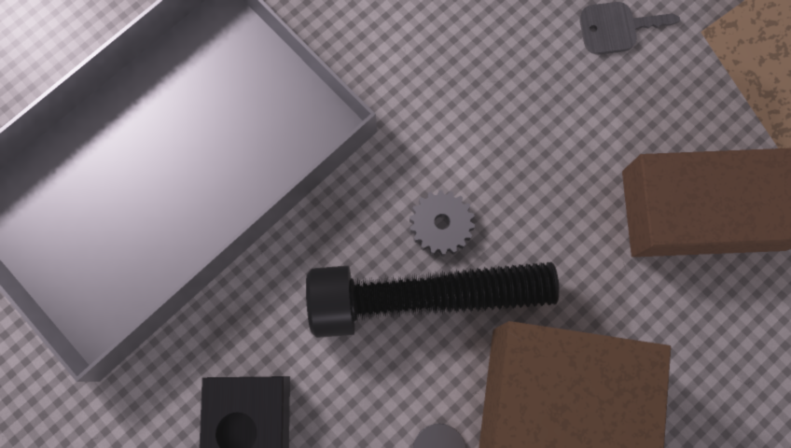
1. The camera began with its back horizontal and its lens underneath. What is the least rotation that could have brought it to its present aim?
12°
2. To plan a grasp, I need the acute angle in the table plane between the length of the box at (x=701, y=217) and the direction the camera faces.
89°
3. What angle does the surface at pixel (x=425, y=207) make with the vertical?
89°
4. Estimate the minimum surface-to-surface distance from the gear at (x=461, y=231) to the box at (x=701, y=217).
0.074 m
